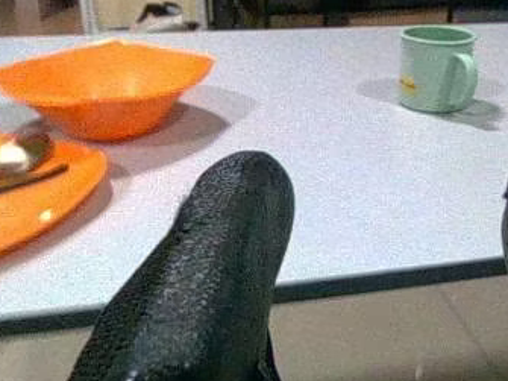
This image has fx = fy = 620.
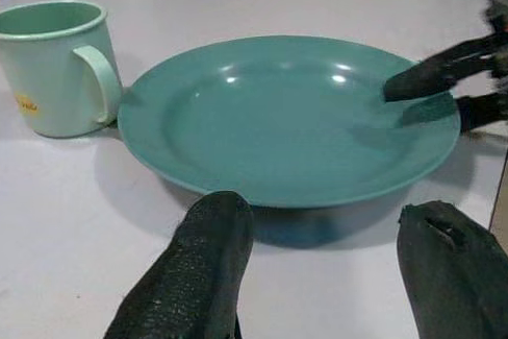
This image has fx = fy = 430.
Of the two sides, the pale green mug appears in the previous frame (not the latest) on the right.
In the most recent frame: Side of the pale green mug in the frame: left.
